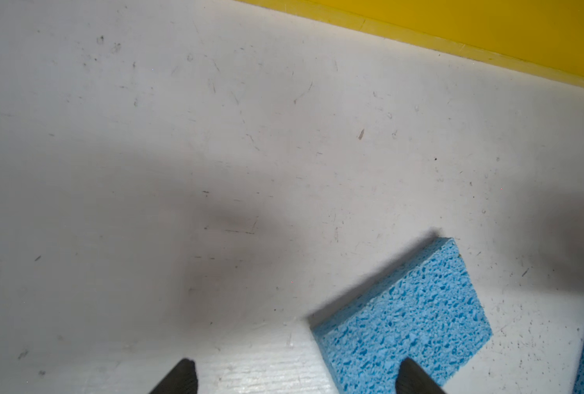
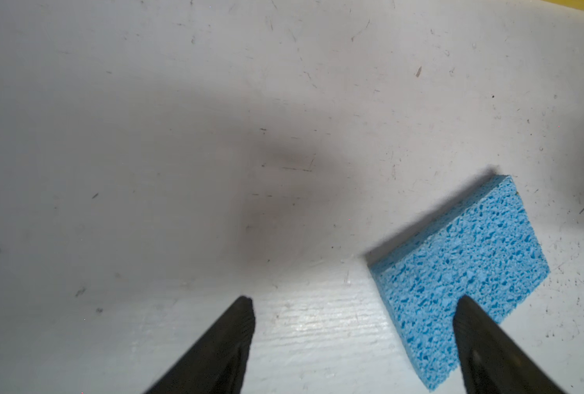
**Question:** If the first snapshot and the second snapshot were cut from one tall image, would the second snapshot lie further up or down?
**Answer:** down

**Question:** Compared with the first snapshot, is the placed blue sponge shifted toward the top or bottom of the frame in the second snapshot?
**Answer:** top

